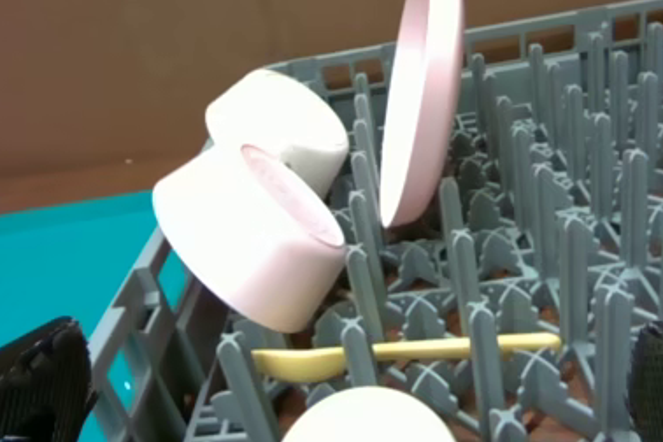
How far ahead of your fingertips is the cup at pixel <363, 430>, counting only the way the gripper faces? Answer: 44 millimetres
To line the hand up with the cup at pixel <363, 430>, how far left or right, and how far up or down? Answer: 2 millimetres right / 75 millimetres down
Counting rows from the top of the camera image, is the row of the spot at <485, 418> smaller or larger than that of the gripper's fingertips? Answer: larger
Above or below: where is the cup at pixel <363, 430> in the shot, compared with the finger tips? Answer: below
